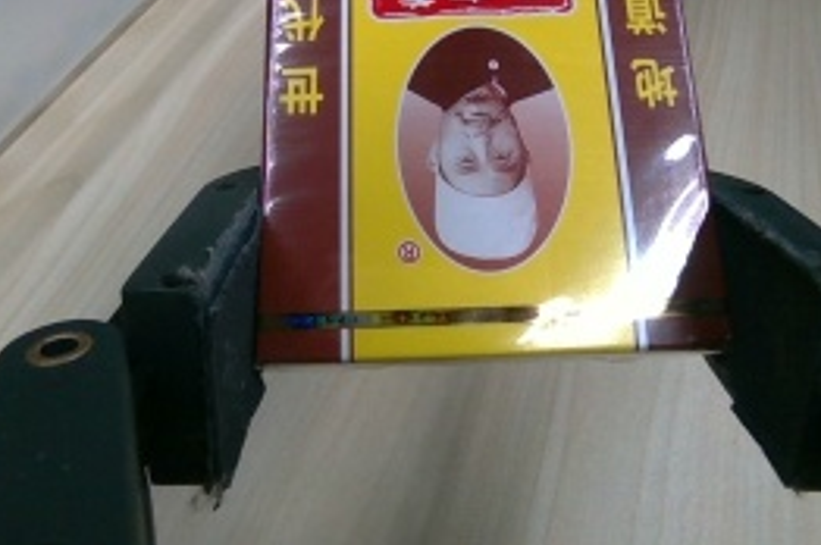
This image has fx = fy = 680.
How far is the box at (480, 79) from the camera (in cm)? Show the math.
Real size ≈ 5.7 cm
Opposite edges: (267, 79), (690, 79)
Apparent size = 690 - 267 = 423 px
Distance from the camera = focal length * real size / apparent size = 680 * 5.7 / 423 = 9.2 cm
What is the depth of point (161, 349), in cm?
6.8
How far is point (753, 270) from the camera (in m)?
0.080
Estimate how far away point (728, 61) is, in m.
0.273
